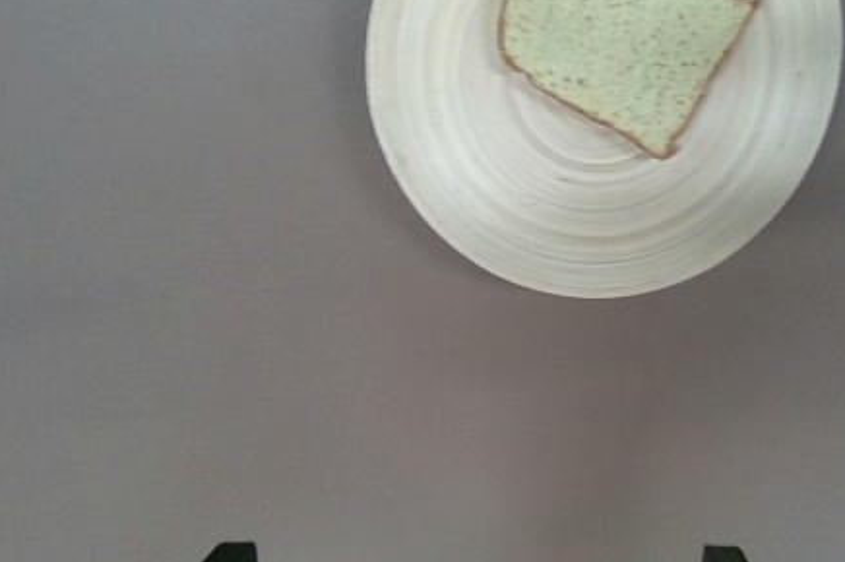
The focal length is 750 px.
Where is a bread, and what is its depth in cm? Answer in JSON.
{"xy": [609, 26], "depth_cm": 47.7}
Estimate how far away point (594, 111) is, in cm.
50.0
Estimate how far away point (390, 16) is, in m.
0.469
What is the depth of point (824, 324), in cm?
59.9
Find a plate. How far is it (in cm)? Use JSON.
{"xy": [549, 200], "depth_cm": 53.3}
